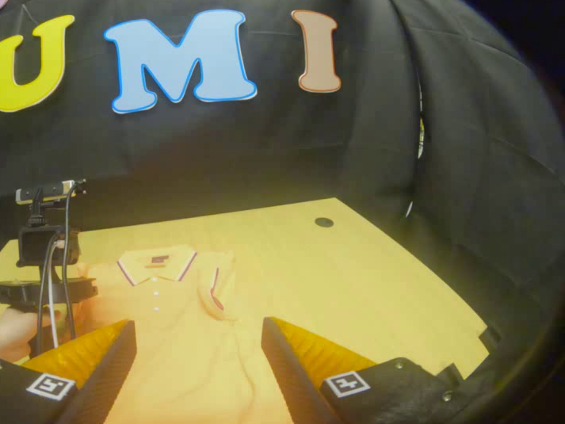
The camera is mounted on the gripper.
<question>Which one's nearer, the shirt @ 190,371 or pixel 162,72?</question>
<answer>Going with the shirt @ 190,371.</answer>
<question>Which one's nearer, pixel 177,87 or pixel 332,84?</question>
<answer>Going with pixel 177,87.</answer>
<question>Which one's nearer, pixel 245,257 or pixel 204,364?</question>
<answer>Going with pixel 204,364.</answer>
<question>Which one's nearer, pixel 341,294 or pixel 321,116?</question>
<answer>Going with pixel 341,294.</answer>
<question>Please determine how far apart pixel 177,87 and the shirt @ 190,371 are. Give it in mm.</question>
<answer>Approximately 650 mm.</answer>
